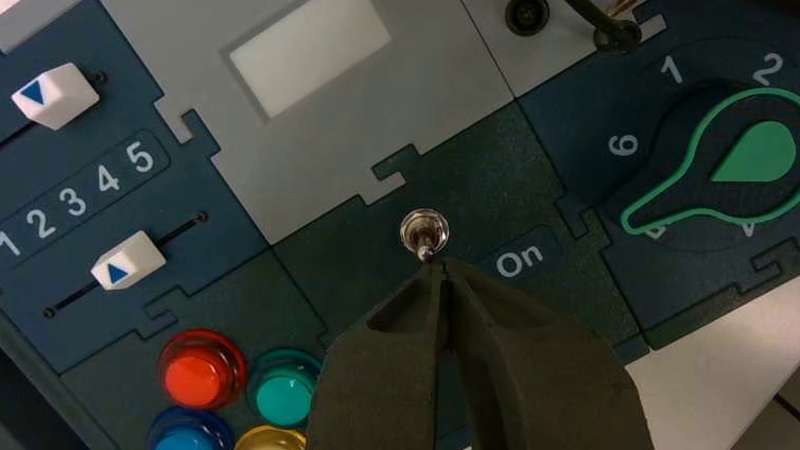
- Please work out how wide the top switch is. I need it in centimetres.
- 1.7 cm
